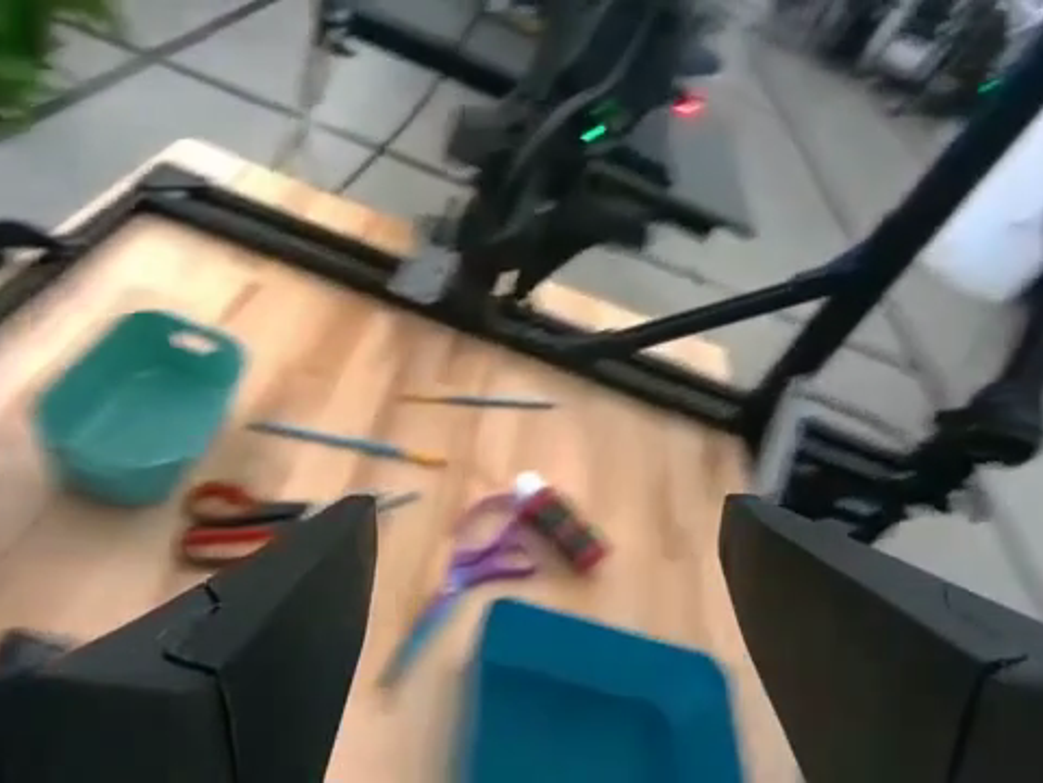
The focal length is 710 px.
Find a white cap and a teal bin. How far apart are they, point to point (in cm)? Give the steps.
White cap: at (529, 486), depth ≈ 62.4 cm
Teal bin: at (131, 409), depth ≈ 56.4 cm
Offset in the image plane ≈ 33.0 cm
Depth offset = 62.4 - 56.4 = 6.0 cm
Straight-line distance = √(offset in the image plane² + depth offset²) = √(33.0² + 6.0²) = 33.5 cm
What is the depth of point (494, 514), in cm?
61.8
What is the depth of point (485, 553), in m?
0.575
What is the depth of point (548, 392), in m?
0.769
